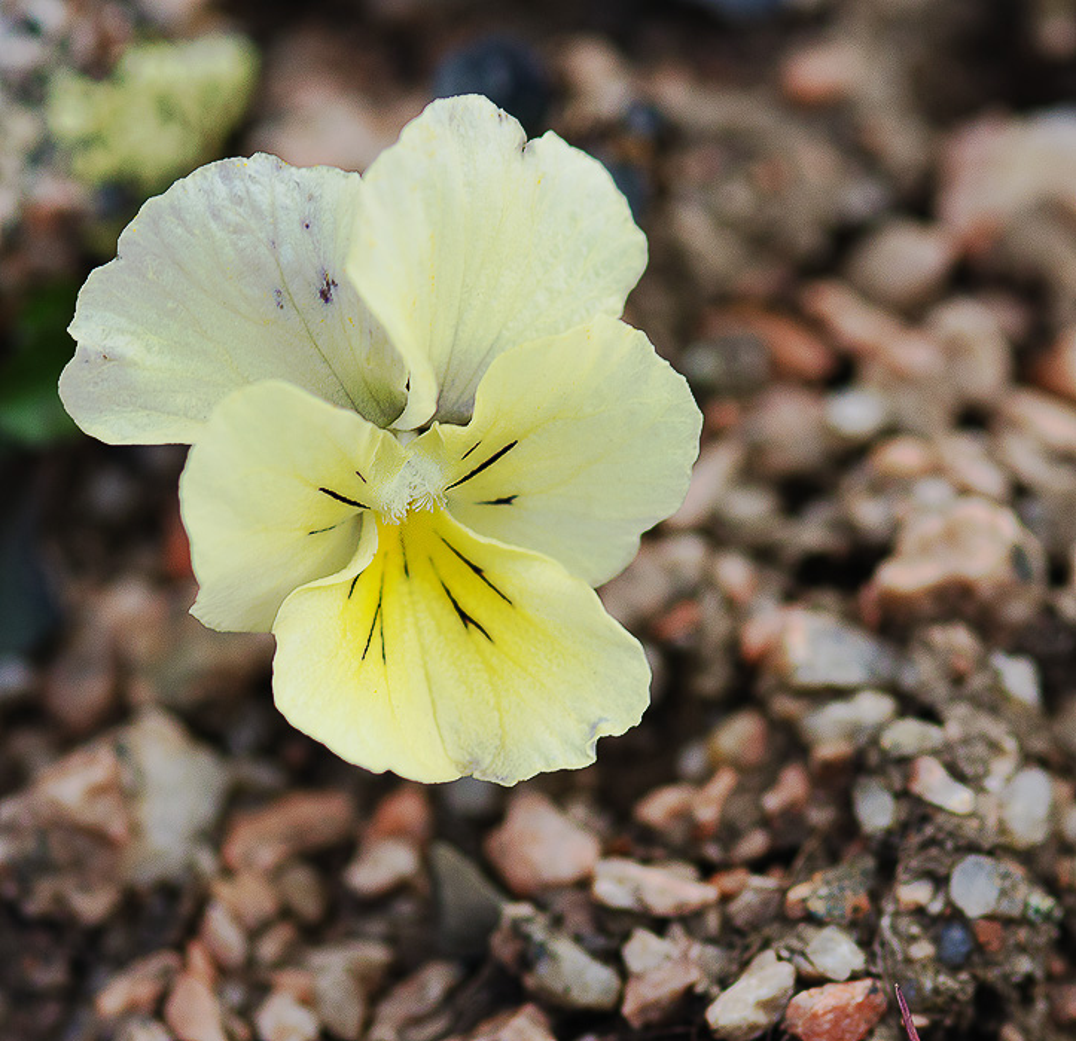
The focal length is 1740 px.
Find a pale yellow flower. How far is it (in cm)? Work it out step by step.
Location: (407, 436)
Edges: (270, 156), (549, 769)
Apparent size = √((549 − 270)² + (769 − 156)²) = 674 px
True size ≈ 3.7 cm
Depth = focal length × true size / apparent size = 1740 × 3.7 / 674 = 9.6 cm
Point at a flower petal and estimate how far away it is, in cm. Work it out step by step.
Location: (456, 659)
Edges: (277, 641), (646, 677)
Apparent size = √((646 − 277)² + (677 − 641)²) = 371 px
True size ≈ 2.1 cm
Depth = focal length × true size / apparent size = 1740 × 2.1 / 371 = 9.8 cm
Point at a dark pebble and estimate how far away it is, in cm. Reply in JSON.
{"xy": [499, 78], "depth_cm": 13.5}
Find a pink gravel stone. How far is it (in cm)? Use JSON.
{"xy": [540, 846], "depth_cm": 10.9}
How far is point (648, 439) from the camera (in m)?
0.096
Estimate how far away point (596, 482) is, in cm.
9.8
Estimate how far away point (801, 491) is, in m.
0.132
